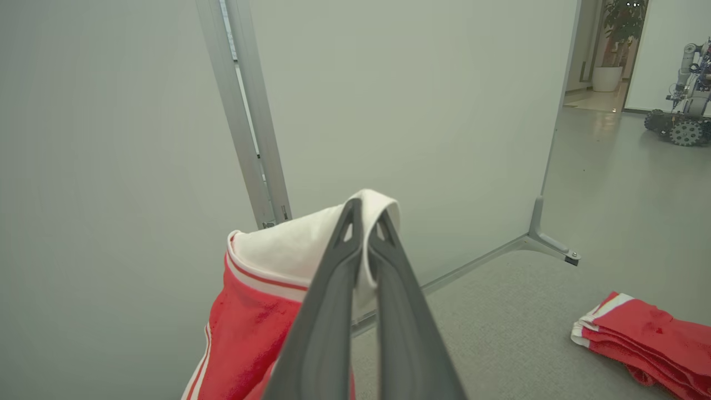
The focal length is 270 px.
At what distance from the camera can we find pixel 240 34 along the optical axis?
0.439m

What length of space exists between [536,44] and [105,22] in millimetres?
961

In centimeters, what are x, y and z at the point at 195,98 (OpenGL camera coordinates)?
(-26.0, 15.3, -43.8)

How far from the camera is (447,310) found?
19.98 inches

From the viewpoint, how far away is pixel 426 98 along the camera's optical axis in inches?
25.18

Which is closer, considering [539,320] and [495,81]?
[539,320]

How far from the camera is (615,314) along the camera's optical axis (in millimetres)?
431

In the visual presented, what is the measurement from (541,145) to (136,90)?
109.7 cm

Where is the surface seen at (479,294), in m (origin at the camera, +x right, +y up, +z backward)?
(0.251, -0.206, -0.537)

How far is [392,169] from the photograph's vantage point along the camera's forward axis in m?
0.667

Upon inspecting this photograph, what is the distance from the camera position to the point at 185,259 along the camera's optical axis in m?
0.506

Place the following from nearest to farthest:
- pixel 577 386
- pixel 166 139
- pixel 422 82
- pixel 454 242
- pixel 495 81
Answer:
pixel 577 386 → pixel 166 139 → pixel 422 82 → pixel 495 81 → pixel 454 242

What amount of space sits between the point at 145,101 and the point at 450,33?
620 millimetres

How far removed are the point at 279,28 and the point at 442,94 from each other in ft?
1.312

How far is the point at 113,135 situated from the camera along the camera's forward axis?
1.324ft

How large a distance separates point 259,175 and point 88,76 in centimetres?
28.6

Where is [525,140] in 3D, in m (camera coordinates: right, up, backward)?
(0.552, 0.163, -0.860)

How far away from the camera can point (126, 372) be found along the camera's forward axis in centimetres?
52.3

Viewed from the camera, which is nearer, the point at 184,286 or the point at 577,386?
the point at 577,386

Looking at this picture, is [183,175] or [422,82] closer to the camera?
[183,175]

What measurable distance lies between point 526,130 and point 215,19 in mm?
881

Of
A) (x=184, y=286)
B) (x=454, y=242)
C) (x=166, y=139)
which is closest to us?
(x=166, y=139)

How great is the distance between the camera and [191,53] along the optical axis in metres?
0.418
